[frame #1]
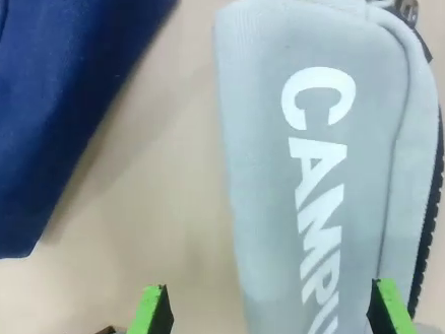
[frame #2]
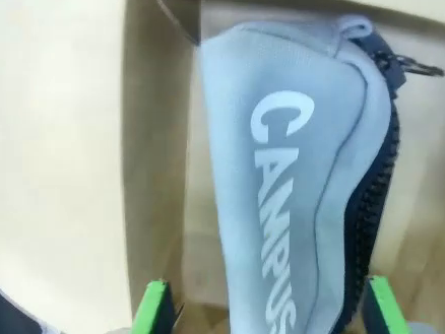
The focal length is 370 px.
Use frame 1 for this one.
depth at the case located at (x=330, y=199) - 137mm
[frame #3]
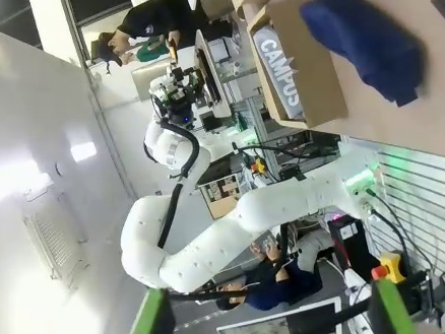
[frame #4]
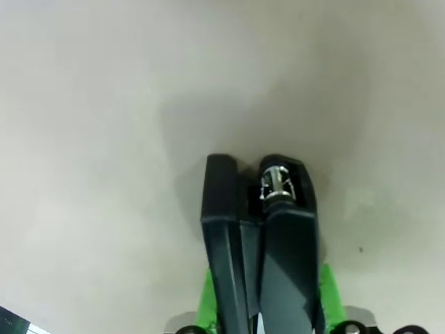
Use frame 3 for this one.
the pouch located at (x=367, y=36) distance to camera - 391mm
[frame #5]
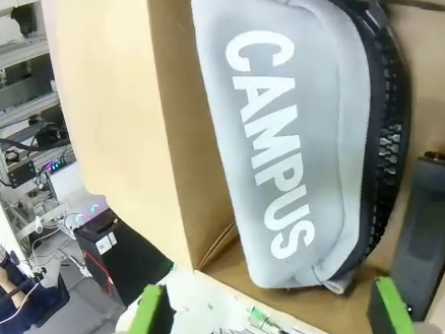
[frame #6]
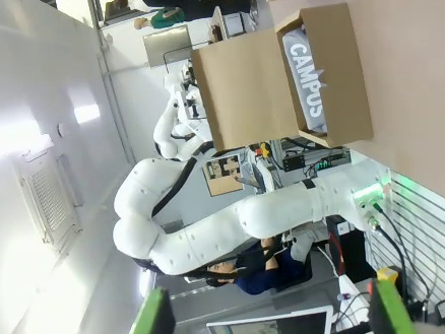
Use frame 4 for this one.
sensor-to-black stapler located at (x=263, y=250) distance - 103mm
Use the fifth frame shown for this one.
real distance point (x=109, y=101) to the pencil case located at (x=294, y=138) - 156mm
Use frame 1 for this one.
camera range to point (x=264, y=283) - 128mm
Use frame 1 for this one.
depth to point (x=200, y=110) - 199mm
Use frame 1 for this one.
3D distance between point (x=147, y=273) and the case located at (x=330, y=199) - 135mm
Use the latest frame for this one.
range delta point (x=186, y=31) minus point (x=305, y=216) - 4712mm
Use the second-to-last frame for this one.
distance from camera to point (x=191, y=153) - 263mm
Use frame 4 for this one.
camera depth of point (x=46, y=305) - 183mm
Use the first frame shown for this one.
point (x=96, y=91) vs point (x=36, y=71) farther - point (x=96, y=91)
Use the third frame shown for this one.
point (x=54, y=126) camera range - 3613mm
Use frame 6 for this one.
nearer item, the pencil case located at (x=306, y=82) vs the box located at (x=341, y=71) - the box
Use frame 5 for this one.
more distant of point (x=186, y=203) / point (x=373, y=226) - point (x=186, y=203)
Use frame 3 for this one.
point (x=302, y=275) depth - 2783mm
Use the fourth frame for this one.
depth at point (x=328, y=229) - 137mm
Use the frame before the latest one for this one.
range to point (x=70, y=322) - 3090mm
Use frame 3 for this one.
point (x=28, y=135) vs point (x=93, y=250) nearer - point (x=28, y=135)
